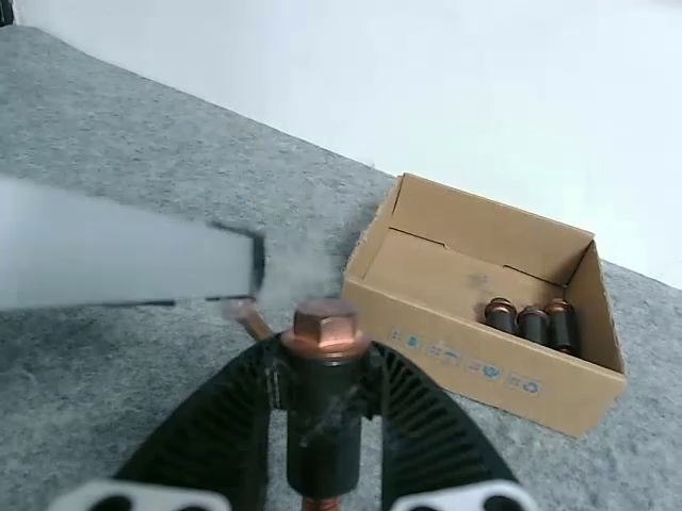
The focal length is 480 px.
### How far away from the viewer does the spot at (36, 379) sit?
(A) 79.0 inches (B) 9.1 inches (C) 18.6 inches (D) 38.4 inches
B

### Give an estimate of the distance between the spot at (198, 144) and the bolt located at (325, 327).
(A) 16.0 inches (B) 7.4 inches
A

### How far off is the bolt located at (325, 327) from whoever took this picture?
(A) 4.0 inches (B) 2.3 inches
A

